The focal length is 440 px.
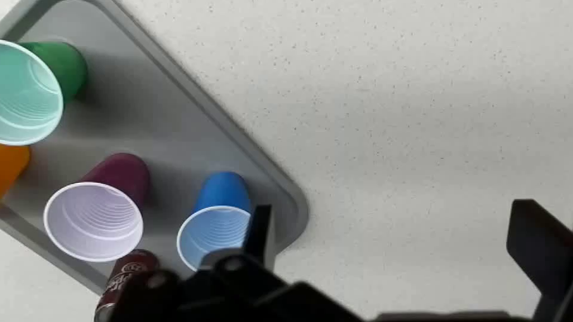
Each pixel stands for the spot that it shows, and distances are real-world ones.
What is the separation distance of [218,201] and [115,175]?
10.9 cm

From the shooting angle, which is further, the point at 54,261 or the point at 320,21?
the point at 54,261

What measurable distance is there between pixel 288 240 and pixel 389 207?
0.15 meters

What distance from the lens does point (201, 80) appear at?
0.52 m

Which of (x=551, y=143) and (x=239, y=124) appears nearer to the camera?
(x=239, y=124)

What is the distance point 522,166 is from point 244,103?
0.40 meters

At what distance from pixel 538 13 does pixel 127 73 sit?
0.49 meters

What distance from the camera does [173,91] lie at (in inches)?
20.39

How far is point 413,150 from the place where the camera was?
57.7 centimetres

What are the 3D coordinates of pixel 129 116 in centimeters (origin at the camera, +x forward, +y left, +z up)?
(52.6, 18.4, 5.2)

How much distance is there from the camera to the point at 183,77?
1.641 feet

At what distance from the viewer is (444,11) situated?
506 mm

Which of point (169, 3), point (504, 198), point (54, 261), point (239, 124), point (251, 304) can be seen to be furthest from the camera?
point (504, 198)

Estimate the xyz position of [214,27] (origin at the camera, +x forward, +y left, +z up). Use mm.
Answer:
(496, 80, 149)

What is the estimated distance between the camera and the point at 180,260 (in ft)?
2.00

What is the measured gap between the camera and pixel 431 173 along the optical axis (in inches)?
23.31

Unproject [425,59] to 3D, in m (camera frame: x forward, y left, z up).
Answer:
(0.528, -0.170, 0.124)

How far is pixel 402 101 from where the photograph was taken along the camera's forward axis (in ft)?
1.80

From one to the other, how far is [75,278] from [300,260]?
0.991 ft

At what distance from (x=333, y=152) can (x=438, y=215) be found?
0.628ft

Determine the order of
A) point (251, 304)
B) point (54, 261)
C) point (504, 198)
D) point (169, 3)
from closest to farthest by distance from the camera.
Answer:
point (251, 304)
point (169, 3)
point (54, 261)
point (504, 198)

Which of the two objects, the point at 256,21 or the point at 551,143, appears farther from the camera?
the point at 551,143

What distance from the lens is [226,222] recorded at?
514 mm
